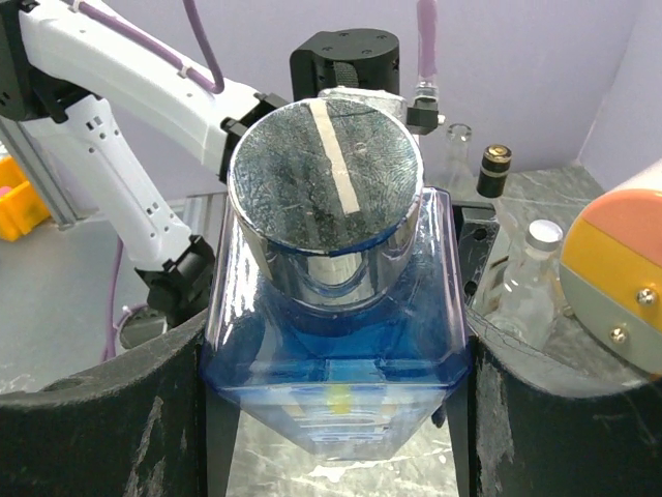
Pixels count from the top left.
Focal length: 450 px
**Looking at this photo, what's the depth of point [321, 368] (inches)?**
3.7 inches

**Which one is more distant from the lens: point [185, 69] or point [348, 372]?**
point [185, 69]

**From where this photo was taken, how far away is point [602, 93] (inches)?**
31.9 inches

